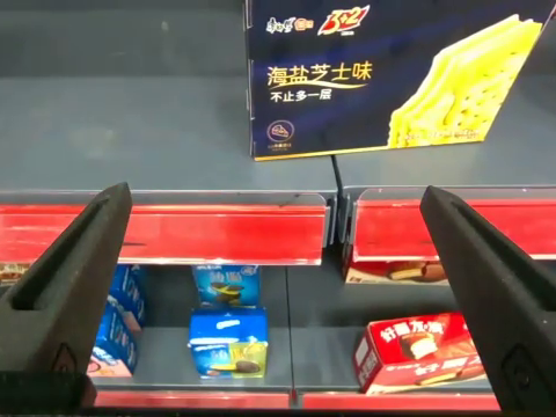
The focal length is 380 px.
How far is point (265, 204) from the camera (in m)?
0.233
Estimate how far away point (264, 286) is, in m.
0.638
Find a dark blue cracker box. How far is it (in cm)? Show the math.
Pixel: (228, 343)
Edge pixels: (189, 342), (266, 342)
Span in the image = 266 − 189 = 77 px
Physical span ≈ 9.3 cm
Depth = focal length × physical span ÷ span in the image = 380 × 9.3 ÷ 77 = 45.9 cm
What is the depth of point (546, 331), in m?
0.072
